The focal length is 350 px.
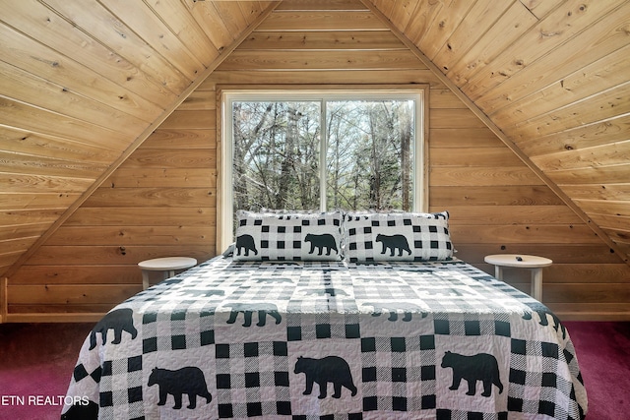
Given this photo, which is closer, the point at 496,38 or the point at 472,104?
the point at 496,38

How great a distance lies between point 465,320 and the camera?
1.13 meters

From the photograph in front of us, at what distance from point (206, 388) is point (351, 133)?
207 centimetres

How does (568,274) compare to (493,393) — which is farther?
(568,274)

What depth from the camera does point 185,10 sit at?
188 cm

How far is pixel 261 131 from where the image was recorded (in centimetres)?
272

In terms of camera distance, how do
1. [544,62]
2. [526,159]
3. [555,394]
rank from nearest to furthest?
[555,394], [544,62], [526,159]

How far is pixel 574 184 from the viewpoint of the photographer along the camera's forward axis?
2.27 meters

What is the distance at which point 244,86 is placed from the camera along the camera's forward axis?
259 centimetres

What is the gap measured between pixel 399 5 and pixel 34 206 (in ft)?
8.75

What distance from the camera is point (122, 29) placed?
64.9 inches

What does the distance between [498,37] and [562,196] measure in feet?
4.38

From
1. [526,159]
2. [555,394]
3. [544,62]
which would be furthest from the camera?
[526,159]

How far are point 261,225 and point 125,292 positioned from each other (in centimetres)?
132

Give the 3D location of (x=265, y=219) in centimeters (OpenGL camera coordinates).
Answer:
(-31, -6, -217)

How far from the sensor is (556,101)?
1828 mm

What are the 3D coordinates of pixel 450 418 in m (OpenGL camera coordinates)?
(0.43, -0.66, -1.10)

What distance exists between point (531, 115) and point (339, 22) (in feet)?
4.75

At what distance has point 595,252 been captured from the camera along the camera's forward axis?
2.55m

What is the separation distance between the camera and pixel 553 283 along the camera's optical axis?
257 cm

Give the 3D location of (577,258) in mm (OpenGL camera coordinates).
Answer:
(1927, -354, -2559)

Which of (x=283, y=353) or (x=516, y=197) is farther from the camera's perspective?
(x=516, y=197)

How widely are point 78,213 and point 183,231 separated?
790mm
